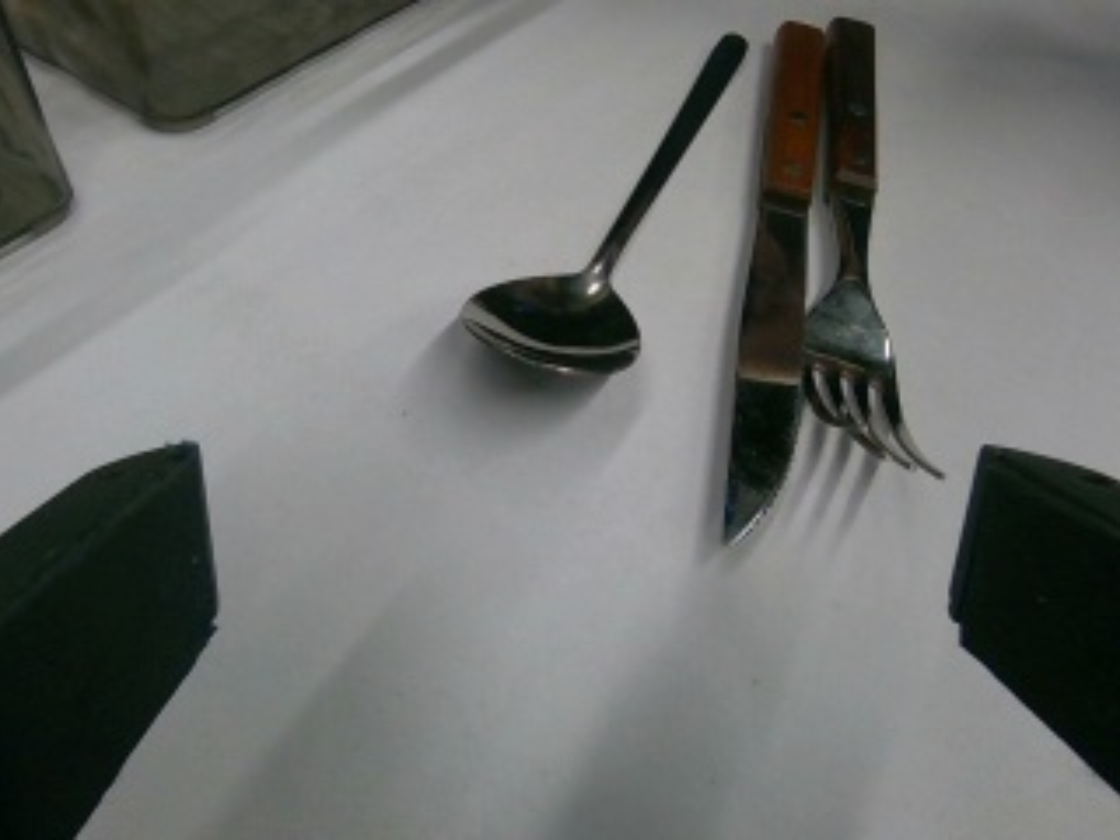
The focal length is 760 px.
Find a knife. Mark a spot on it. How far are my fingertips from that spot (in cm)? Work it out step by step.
Where the fingertips would meet: pixel (579, 470), depth ~ 11.4 cm
Knife: pixel (768, 348), depth ~ 16.7 cm
Forward = object depth - fingertip depth = 16.7 - 11.4 = 5.3 cm
Right of the fingertips ~ 4.6 cm
Down from the fingertips ~ -2.3 cm
Total distance = sqrt(forward**2 + right**2 + down**2) = sqrt(5.3**2 + 4.6**2 + (-2.3)**2) = 7.4 cm
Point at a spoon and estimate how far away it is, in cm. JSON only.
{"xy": [554, 320], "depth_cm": 15.7}
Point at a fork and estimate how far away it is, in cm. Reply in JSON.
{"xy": [852, 390], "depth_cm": 16.5}
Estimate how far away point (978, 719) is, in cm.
13.1
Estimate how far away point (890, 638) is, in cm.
13.8
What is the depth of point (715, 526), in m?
0.147
